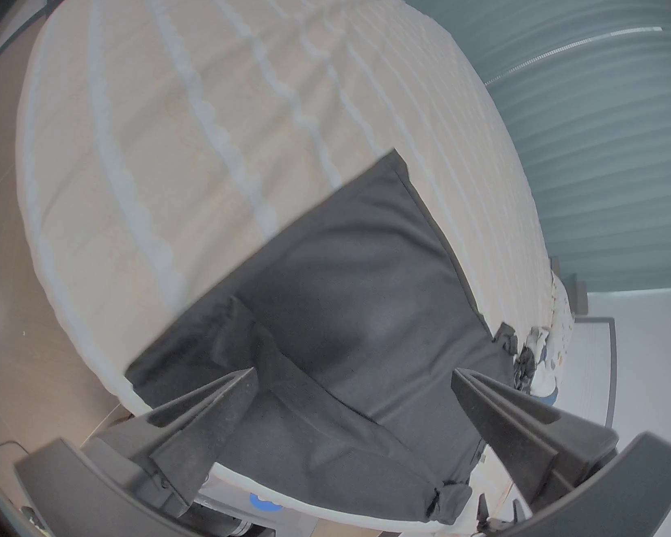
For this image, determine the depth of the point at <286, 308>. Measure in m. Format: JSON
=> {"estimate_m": 0.15}
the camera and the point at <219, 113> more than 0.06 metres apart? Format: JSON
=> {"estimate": true}
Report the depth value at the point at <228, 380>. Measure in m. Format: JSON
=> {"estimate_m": 0.08}
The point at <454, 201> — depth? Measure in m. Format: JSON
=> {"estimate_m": 0.29}
